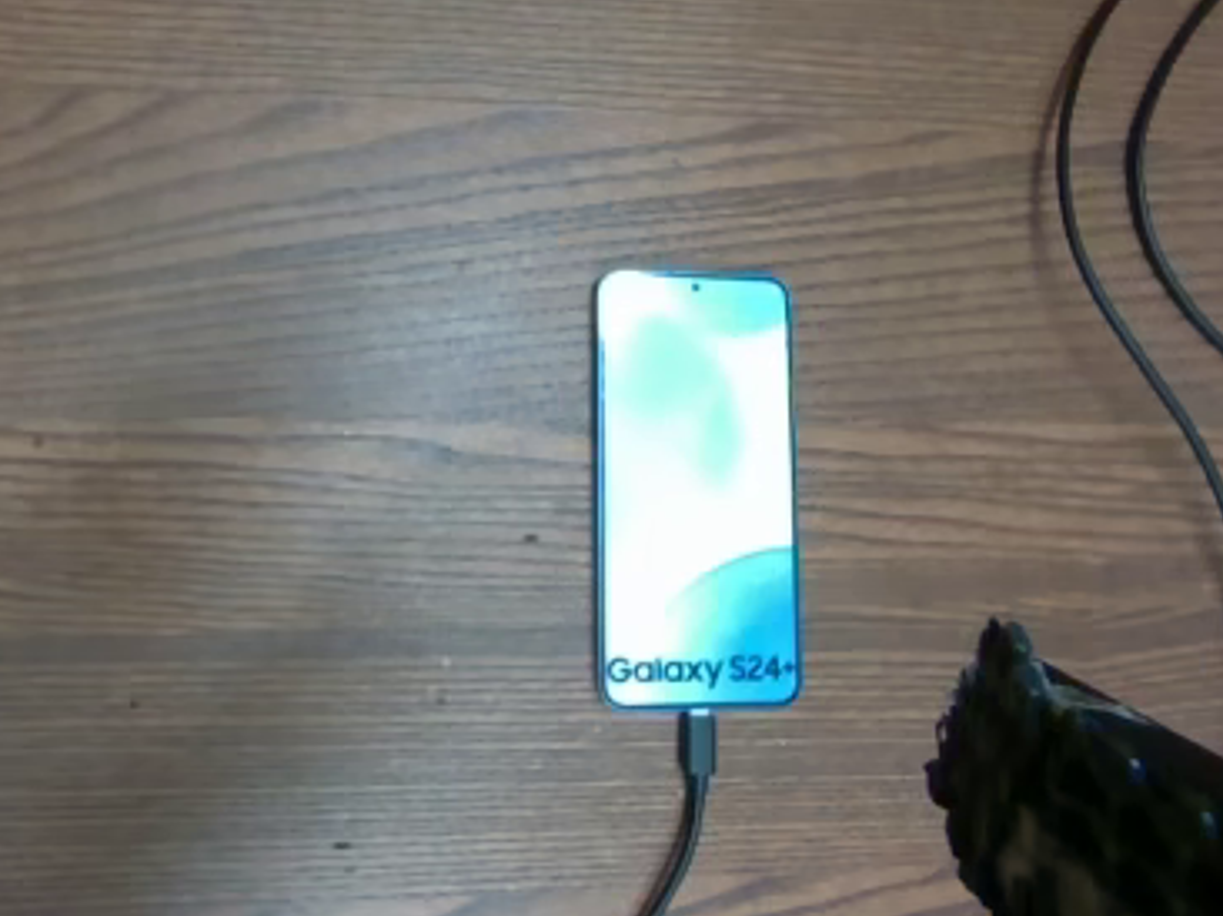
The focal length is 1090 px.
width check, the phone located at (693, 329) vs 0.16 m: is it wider no
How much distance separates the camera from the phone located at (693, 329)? 41.0 cm
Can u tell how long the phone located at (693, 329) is 15.9 cm
